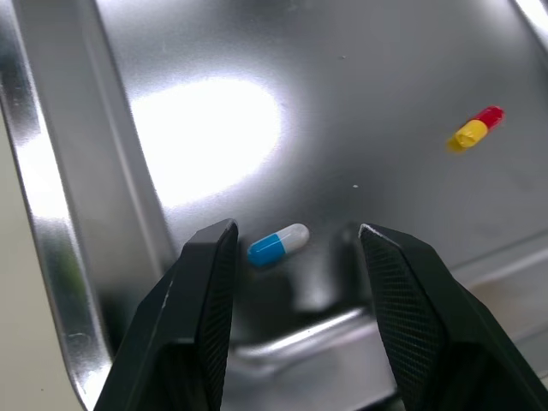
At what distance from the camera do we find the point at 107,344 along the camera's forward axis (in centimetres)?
8.6

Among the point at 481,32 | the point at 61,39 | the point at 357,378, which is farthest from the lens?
the point at 481,32

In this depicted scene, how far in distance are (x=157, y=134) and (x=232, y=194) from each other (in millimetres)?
35

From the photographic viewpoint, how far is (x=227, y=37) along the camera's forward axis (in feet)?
0.42

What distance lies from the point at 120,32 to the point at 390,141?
0.11 meters

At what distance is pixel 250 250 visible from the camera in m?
0.11

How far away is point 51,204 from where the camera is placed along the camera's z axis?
9.3cm

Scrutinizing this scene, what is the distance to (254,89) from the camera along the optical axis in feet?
0.41

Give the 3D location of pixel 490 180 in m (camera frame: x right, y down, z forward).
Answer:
(0.081, -0.010, 0.124)

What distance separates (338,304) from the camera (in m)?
0.11

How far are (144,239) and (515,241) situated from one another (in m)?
0.13

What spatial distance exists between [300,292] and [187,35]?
0.10 meters

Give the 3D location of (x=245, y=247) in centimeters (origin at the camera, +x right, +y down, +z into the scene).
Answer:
(-1.0, 1.3, 11.3)

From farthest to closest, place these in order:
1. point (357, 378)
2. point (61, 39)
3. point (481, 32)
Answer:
1. point (481, 32)
2. point (61, 39)
3. point (357, 378)

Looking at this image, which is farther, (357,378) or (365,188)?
(365,188)

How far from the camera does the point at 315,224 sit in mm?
116

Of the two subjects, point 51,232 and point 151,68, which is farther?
point 151,68

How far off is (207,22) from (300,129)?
57mm

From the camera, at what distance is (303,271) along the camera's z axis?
4.40 inches

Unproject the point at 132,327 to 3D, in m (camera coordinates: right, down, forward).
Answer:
(-0.029, 0.025, 0.069)

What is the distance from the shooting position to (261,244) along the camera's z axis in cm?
11.1

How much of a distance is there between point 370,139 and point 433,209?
3.4 centimetres
